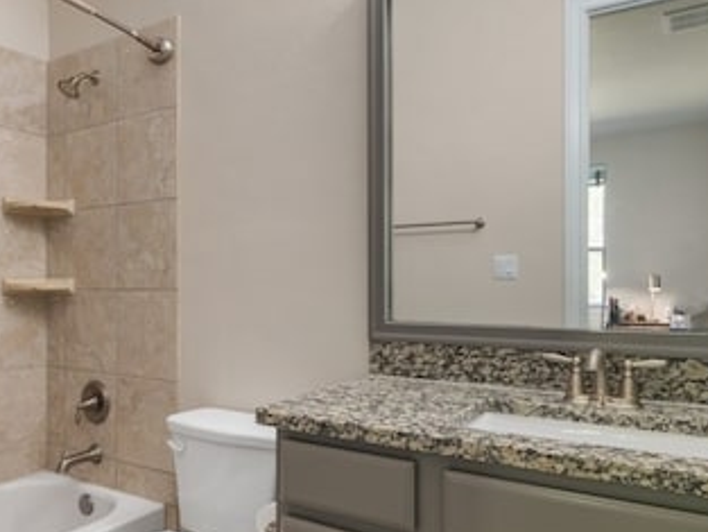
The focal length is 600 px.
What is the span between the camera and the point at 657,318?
1.34 meters

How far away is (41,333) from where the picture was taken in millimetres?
2288

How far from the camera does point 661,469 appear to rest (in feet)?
2.84

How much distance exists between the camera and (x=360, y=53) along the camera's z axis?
170cm

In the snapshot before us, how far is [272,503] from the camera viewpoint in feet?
5.19

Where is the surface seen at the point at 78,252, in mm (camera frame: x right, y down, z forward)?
(-1065, -49, 2223)

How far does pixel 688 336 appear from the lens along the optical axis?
51.3 inches

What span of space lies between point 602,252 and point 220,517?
3.98 ft

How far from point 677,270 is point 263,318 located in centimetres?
110

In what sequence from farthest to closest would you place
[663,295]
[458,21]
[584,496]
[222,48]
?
[222,48] → [458,21] → [663,295] → [584,496]

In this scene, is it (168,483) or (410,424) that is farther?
(168,483)

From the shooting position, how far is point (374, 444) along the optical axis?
108 centimetres

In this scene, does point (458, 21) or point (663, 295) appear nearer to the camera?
point (663, 295)

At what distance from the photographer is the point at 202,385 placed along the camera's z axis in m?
1.94

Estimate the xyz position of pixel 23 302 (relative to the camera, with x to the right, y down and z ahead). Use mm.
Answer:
(-1293, 143, 2233)

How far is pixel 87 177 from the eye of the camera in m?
2.20

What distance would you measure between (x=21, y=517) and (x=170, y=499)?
24.4 inches

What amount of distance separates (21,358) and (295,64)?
5.00ft

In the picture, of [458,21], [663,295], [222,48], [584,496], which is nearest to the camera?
[584,496]

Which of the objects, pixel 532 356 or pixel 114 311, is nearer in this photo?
pixel 532 356

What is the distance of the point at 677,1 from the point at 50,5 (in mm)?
2182

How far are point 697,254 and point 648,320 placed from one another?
0.54ft

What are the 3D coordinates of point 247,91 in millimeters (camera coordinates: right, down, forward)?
(-340, -537, 1876)
